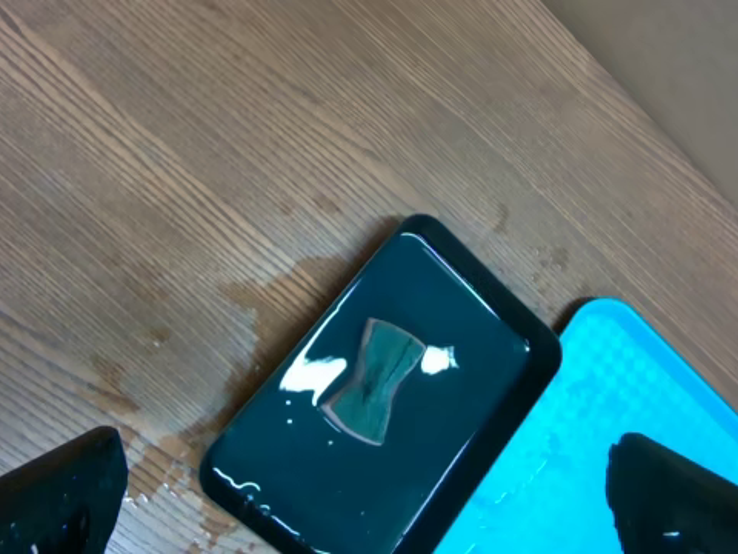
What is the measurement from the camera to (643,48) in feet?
1.61

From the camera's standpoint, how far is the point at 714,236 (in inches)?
21.81

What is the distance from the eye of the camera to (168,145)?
0.40 metres

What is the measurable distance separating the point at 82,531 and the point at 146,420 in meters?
0.32

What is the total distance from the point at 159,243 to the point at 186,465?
0.17 m

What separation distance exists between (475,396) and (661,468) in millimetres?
376

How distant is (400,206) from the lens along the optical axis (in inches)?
17.74

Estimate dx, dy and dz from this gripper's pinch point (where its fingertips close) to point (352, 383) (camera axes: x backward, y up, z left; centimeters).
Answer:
(-32.0, -5.5, 1.2)

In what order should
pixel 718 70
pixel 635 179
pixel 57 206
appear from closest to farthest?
pixel 57 206 < pixel 718 70 < pixel 635 179

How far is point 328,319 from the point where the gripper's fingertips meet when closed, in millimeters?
321

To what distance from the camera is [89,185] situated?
0.38 m

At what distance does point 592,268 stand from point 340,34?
0.33 meters

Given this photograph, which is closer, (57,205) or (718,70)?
(57,205)

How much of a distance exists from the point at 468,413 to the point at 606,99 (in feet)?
1.19

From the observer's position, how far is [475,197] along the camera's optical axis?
18.64 inches

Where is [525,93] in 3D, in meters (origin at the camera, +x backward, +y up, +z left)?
(-0.503, 0.185, -0.157)

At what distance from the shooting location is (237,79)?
42.1cm

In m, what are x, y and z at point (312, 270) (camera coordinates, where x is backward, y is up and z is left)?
(-0.422, 0.006, 0.047)

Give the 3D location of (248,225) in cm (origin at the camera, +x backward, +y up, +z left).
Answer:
(-41.0, 4.2, 9.9)

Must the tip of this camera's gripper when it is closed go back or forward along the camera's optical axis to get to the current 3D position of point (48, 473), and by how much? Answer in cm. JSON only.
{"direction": "back", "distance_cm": 2.2}

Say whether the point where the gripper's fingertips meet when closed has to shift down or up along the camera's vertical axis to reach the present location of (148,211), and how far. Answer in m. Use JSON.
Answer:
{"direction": "up", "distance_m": 0.085}

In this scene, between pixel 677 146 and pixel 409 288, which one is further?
pixel 677 146

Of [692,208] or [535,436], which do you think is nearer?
[535,436]

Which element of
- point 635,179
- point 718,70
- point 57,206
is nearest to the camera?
point 57,206

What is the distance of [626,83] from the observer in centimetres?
53.4

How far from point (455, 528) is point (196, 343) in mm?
270

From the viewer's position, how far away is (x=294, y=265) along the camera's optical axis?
1.369ft
